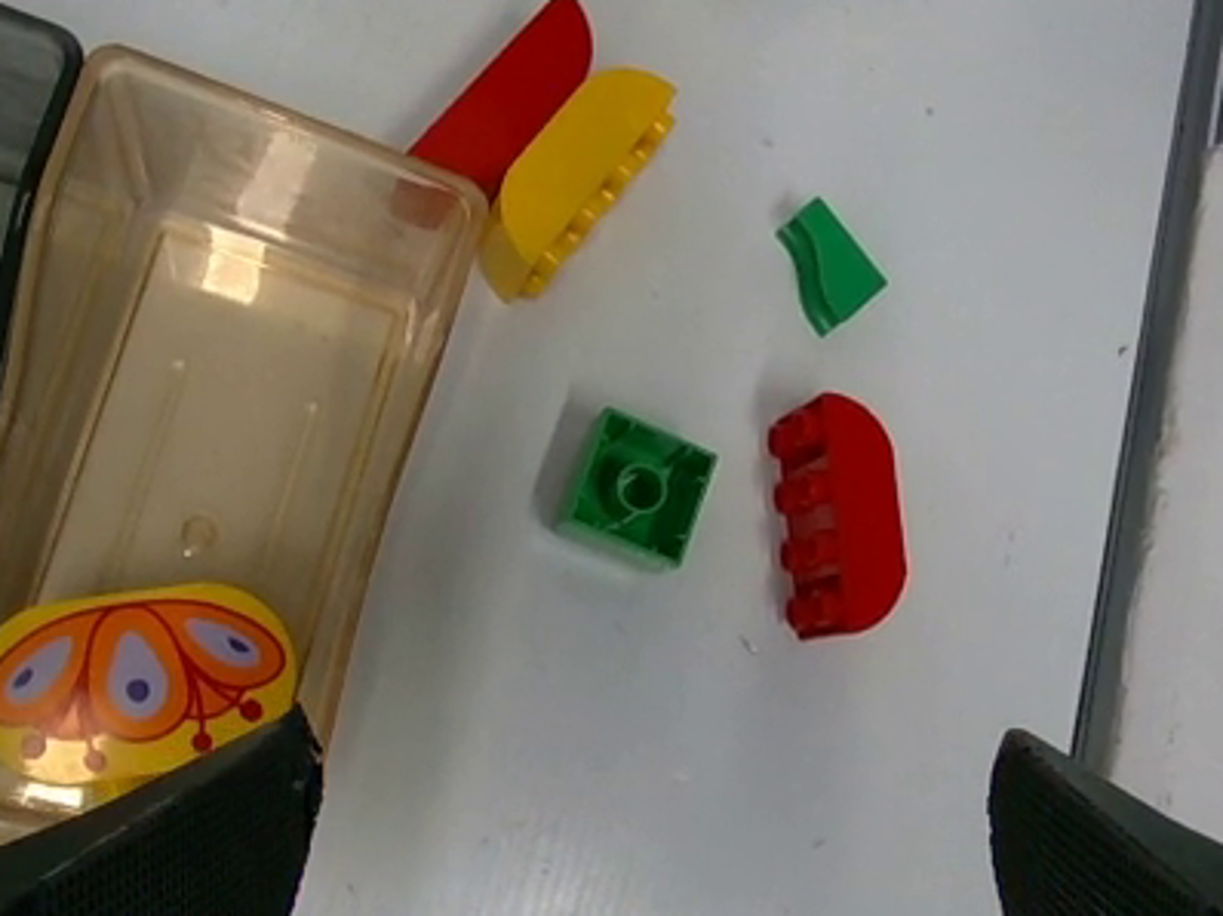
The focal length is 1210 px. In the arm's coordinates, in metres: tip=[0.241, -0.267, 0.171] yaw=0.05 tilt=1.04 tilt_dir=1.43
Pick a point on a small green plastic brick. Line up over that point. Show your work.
Small green plastic brick: at (640, 490)
Where the gripper would land: (470, 751)
Error right in the picture ≈ 0.038 m
Error up in the picture ≈ 0.068 m
Picture right, in the arm's axes = (cos(yaw), sin(yaw)) = (cos(0.05), sin(0.05)) = (0.999, 0.050)
Picture up, in the arm's axes = (-sin(yaw), cos(yaw)) = (-0.050, 0.999)
Move = error right · picture right + error up · picture up = 0.038 · (0.999, 0.050) + 0.068 · (-0.050, 0.999) = (0.035, 0.070) m
Goal = tip + move = (0.241, -0.267) + (0.035, 0.070) = (0.276, -0.197) m
Distance to move = √(0.035² + 0.070²) = 0.078 m
Lined up before moving (within 0.02 m)? 0.078 ≥ 0.02, so no
